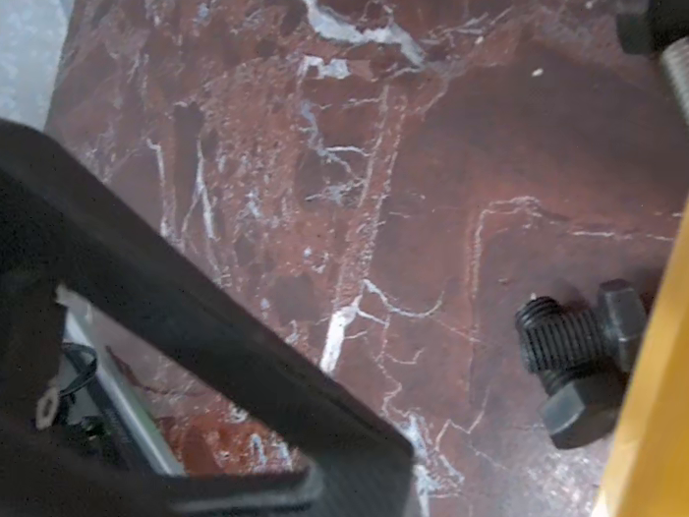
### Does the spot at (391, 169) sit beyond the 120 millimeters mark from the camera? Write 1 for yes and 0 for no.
1

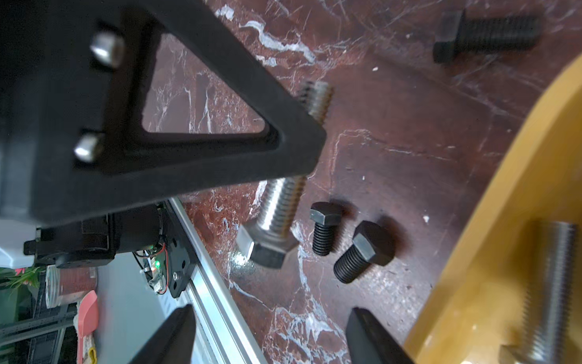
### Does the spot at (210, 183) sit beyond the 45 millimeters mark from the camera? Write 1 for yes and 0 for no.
1

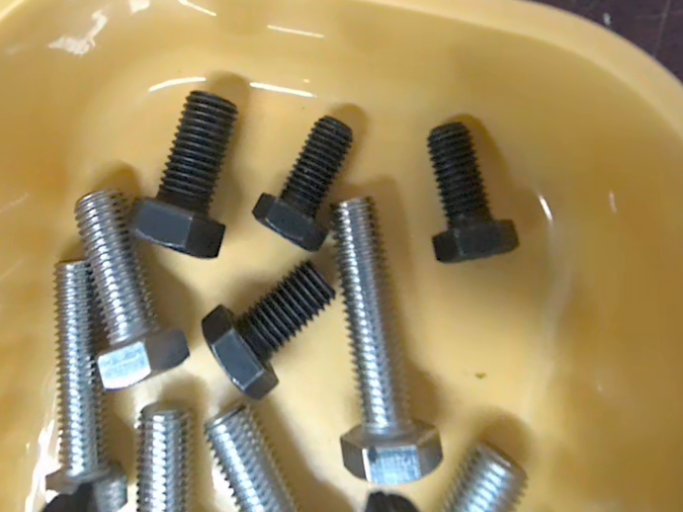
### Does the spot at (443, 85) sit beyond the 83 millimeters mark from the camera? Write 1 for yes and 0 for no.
1

